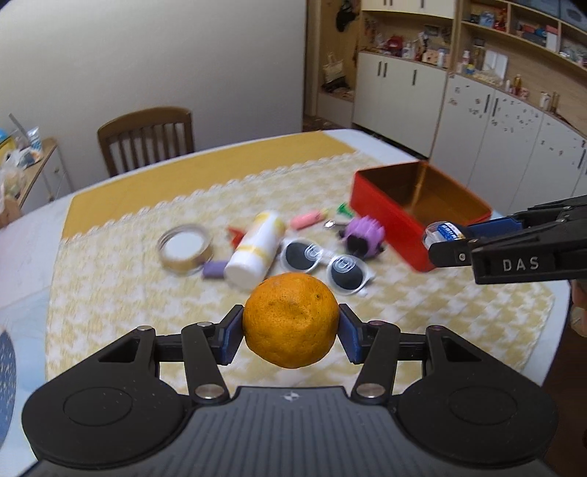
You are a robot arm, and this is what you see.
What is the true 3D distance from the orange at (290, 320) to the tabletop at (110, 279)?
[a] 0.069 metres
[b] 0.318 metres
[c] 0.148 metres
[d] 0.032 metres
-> [b]
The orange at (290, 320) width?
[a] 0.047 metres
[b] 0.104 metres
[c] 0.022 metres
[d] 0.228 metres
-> [a]
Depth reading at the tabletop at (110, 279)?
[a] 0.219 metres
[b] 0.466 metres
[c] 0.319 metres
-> [c]
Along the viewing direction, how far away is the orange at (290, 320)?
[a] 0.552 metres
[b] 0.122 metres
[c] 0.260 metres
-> [b]
